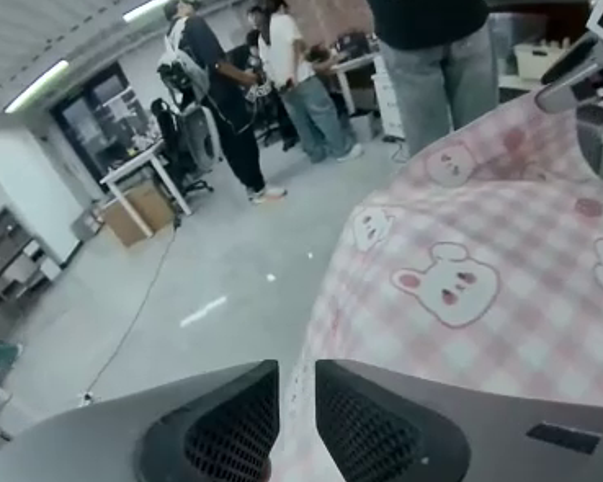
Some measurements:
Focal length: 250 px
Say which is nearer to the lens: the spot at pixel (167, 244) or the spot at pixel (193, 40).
The spot at pixel (193, 40).
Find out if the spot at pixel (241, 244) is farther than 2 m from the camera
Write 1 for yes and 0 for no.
0
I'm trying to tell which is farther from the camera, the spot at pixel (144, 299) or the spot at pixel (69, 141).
The spot at pixel (69, 141).
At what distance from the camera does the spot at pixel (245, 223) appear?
1.80 m.
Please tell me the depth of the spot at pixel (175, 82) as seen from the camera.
1.30 m.
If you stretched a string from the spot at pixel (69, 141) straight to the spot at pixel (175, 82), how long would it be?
4.63 m.
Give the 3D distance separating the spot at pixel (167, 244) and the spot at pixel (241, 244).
0.87 m.
